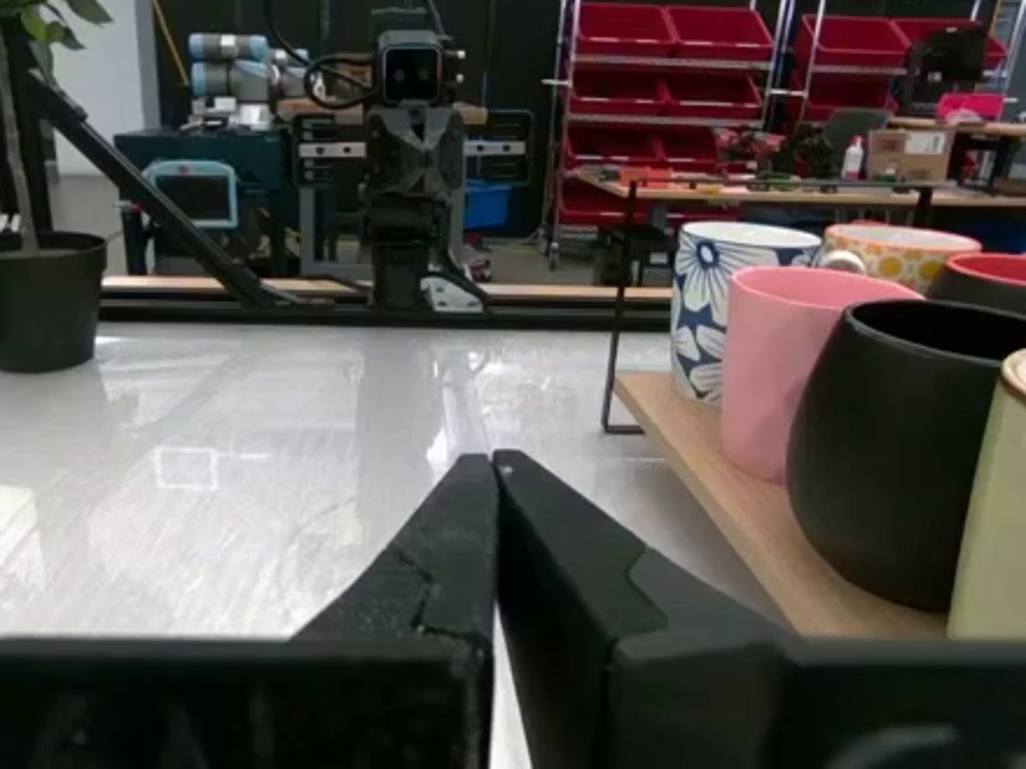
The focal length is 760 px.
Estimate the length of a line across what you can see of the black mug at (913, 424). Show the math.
Real size ≈ 12.2 cm
Edges: (834, 569), (978, 307)
Apparent size = sqrt((978 - 834)^2 + (569 - 307)^2) = 299 px
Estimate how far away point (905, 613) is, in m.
0.29
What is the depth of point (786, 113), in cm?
373.1
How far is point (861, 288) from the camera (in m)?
0.39
